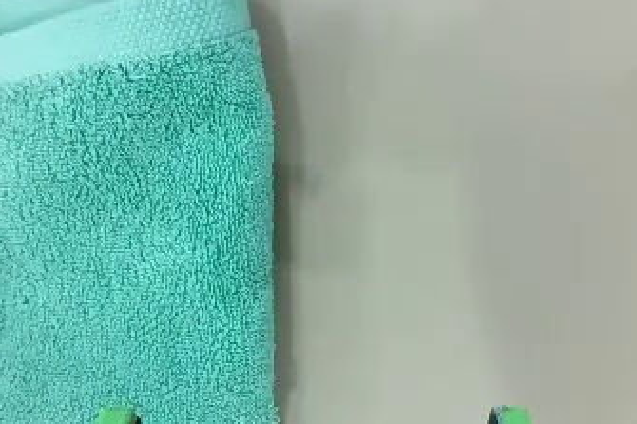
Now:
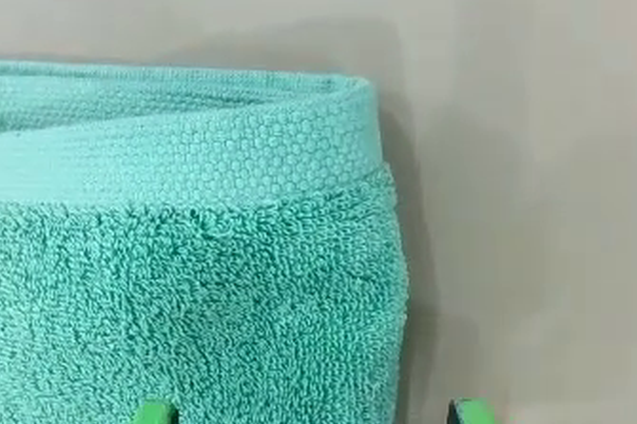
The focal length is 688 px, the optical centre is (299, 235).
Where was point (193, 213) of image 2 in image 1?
[120, 65]
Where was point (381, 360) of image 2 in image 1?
[254, 165]
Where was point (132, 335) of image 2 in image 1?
[86, 161]
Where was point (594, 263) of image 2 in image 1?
[414, 97]
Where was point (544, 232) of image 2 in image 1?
[375, 78]
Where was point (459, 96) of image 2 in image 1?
out of view
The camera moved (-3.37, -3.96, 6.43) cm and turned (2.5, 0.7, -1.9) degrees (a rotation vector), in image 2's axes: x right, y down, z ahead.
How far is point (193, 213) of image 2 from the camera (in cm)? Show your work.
In image 1: (120, 65)
Lens distortion: too large to triangulate
Estimated depth: about 13.9 cm
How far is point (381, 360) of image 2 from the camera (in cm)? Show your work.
In image 1: (254, 165)
Lens distortion: small
Corrected for the turn = (254, 165) rotated by (-2.5, -0.7, 1.9) degrees = (248, 194)
Parallax in y = 194 - 360 = -166 px
Pixels from centre = 194 - 235 = -41 px
Depth = (focal length * move down - pixels from centre * move ahead) / parallax = (688 * (-3.96) - (-41) * 6.43) / (-166) = (-2724.48 - (-263.63)) / (-166) = -2460.85 / (-166) = 14.8 cm
